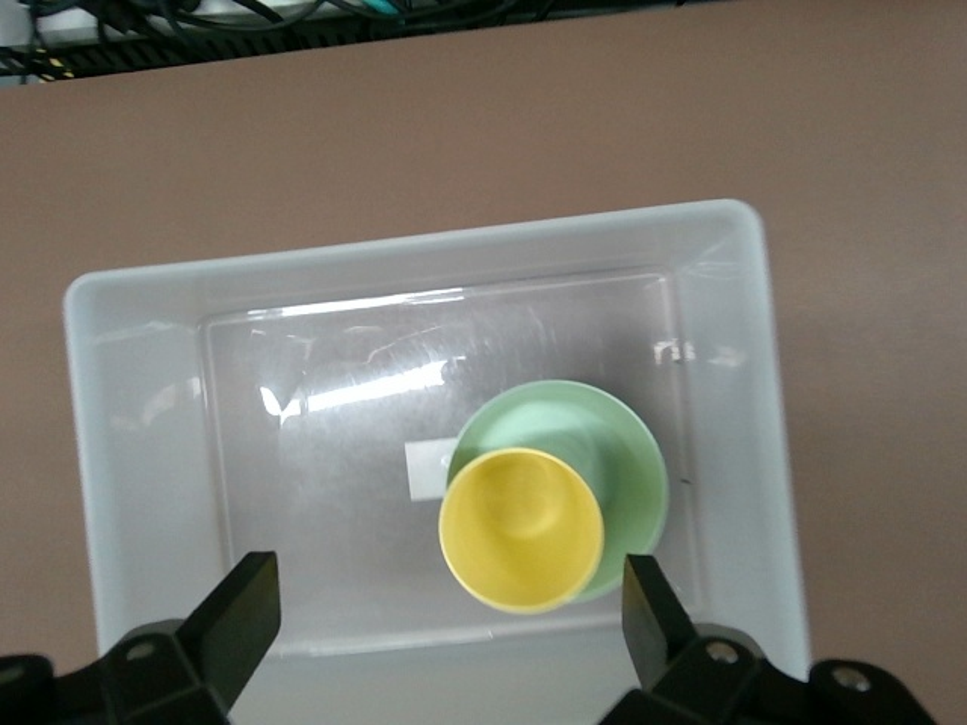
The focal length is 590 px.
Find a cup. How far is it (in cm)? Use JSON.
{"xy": [522, 527], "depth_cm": 32.9}
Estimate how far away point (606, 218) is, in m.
0.270
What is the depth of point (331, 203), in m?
0.368
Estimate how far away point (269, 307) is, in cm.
36.3
